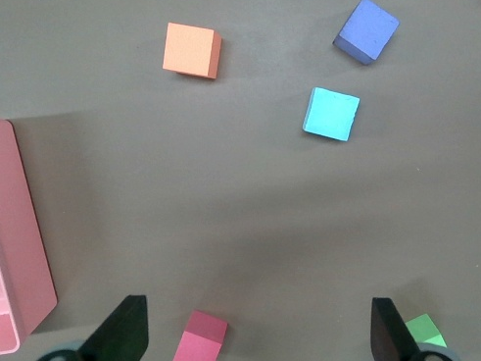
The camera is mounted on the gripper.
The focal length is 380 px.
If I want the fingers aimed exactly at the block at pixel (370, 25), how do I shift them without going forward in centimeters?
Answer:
right 11.9 cm; up 20.7 cm
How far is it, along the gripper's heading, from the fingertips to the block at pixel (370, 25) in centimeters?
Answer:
about 33.9 cm
